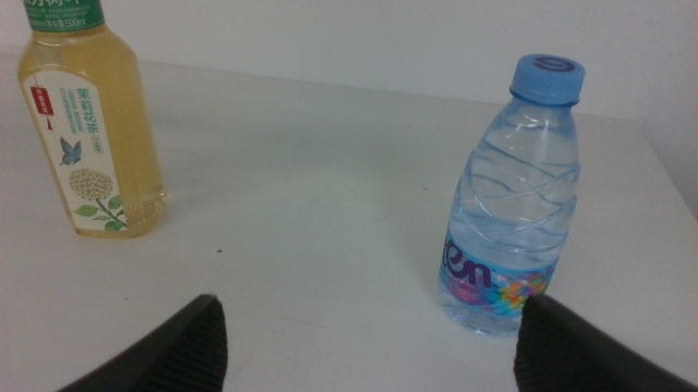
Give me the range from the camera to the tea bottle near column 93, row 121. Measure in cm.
approx. 30.2 centimeters
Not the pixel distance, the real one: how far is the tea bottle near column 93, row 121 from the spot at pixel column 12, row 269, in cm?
approx. 12.5 centimeters
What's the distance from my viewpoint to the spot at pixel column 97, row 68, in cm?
approx. 28.6 centimeters
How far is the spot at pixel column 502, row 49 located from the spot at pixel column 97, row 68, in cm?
approx. 44.3 centimeters
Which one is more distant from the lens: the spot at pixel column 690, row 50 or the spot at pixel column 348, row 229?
the spot at pixel column 690, row 50
